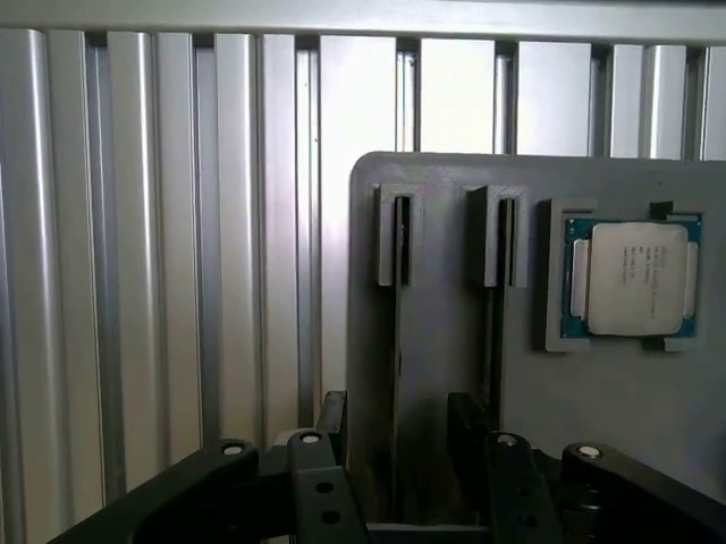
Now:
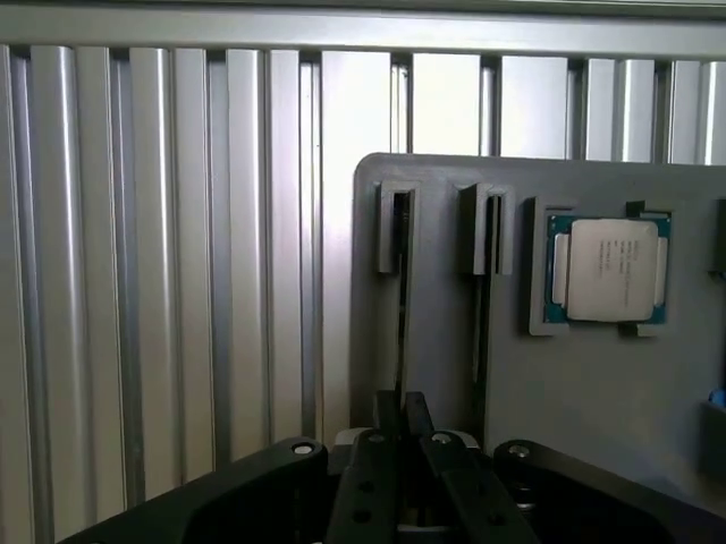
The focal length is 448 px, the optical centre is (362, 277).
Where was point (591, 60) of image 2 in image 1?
[617, 46]
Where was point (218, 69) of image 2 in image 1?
[206, 55]
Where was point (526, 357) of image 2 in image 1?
[541, 372]
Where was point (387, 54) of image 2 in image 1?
[392, 40]
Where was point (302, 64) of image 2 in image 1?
[298, 50]
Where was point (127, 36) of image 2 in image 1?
[103, 19]
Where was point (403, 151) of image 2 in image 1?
[408, 146]
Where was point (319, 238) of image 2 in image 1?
[317, 237]
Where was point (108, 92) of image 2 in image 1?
[84, 80]
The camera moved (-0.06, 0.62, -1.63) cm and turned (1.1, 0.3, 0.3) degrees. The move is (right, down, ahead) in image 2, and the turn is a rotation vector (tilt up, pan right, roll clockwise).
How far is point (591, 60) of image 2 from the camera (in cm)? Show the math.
Same point in image 1: (617, 46)
Lens distortion: small
Corrected for the turn = (617, 46) rotated by (-1.1, -0.3, -0.3) degrees = (610, 56)
Disparity in x = 610 - 591 = 19 px
Pixels from centre = 610 - 362 = 248 px
Depth = (focal length · move right - pixels from centre · move ahead) / disparity = (448 · (-0.06) - 248 · (-1.63)) / 19 = (-26.88 - (-404.24)) / 19 = 377.36 / 19 = 19.9 cm
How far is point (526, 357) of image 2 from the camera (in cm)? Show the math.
Same point in image 1: (541, 372)
Lens distortion: small
Corrected for the turn = (541, 372) rotated by (-1.1, -0.3, -0.3) degrees = (540, 380)
Disparity in y = 380 - 357 = 23 px
Pixels from centre = 380 - 277 = 103 px
Depth = (focal length · move down - pixels from centre · move ahead) / disparity = (448 · 0.62 - 103 · (-1.63)) / 23 = (277.76 - (-167.89)) / 23 = 445.65 / 23 = 19.4 cm
